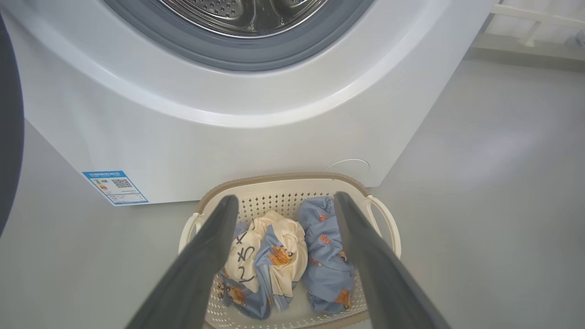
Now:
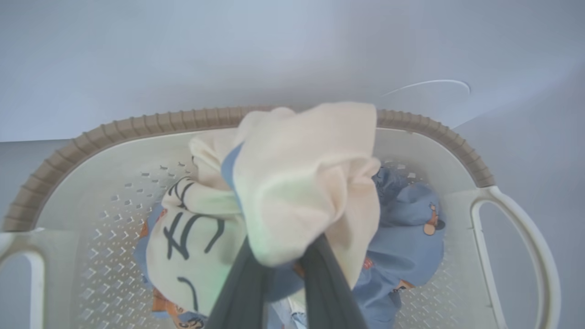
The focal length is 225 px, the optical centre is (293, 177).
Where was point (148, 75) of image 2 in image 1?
[230, 164]
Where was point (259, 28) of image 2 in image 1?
[271, 147]
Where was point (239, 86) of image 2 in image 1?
[263, 167]
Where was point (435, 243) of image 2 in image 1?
hidden
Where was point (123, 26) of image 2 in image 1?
[230, 149]
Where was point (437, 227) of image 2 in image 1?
hidden
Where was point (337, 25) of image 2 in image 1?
[296, 144]
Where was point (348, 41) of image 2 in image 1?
[302, 148]
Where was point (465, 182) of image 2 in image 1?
[361, 196]
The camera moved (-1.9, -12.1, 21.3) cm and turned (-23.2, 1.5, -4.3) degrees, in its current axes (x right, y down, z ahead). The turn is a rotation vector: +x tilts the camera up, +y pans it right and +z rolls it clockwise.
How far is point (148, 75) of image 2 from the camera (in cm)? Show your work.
In image 1: (230, 164)
Lens distortion: small
Without the rotation = (230, 164) rotated by (23.2, -1.5, 4.3) degrees = (221, 58)
Disparity in x = 221 - 148 = 73 px
Pixels from centre = 221 - 293 = -72 px
Depth = (focal length · move right - pixels from centre · move ahead) / disparity = (225 · (-1.9) - (-72) · 21.3) / 73 = (-427.5 - (-1533.6)) / 73 = 1106.1 / 73 = 15.2 cm
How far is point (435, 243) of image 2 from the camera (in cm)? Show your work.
In image 1: hidden, so can't triangulate
Estimated depth ≈ 16.1 cm
